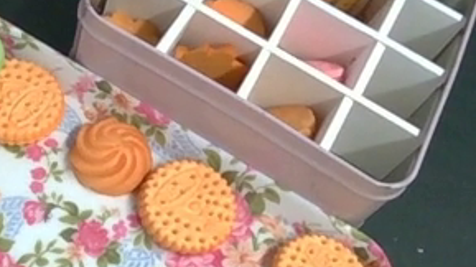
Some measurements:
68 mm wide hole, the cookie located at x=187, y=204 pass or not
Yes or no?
Yes
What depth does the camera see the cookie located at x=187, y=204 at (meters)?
0.347 m
